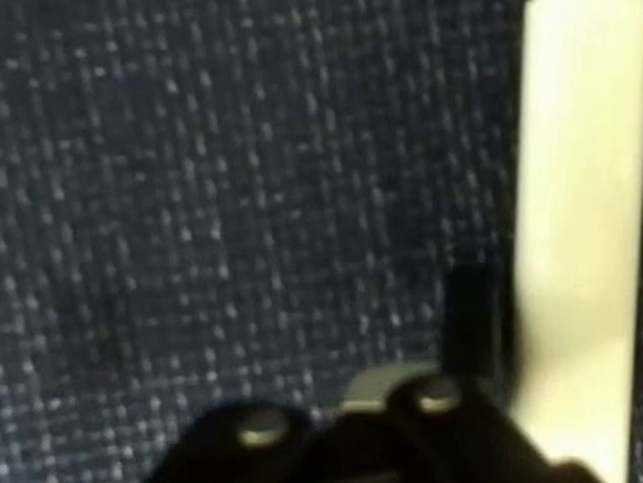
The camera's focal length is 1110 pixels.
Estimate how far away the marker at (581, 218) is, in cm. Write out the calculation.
True span ≈ 1.7 cm
Opposite edges: (515, 216), (641, 221)
Span in pixels = √((641 − 515)² + (221 − 216)²) = 126 px
Depth = focal length × true span / span in pixels = 1110 × 1.7 / 126 = 15.0 cm
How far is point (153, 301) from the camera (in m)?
0.154
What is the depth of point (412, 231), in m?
0.154
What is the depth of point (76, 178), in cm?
15.0
